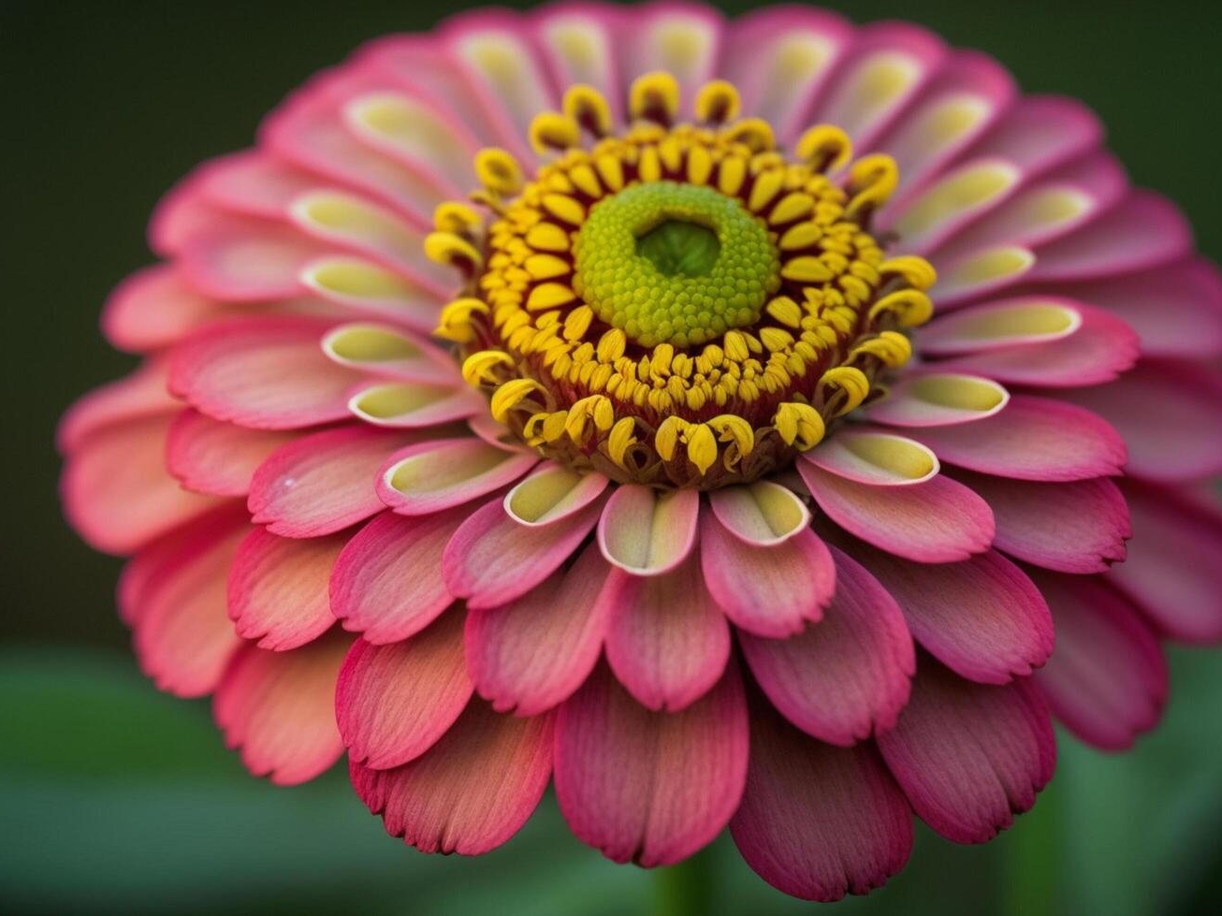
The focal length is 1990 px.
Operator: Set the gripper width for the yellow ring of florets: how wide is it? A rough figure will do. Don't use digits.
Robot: three centimetres
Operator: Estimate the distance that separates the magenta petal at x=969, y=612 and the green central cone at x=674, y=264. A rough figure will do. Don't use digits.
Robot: three centimetres
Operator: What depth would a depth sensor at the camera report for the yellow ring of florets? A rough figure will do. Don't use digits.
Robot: twelve centimetres
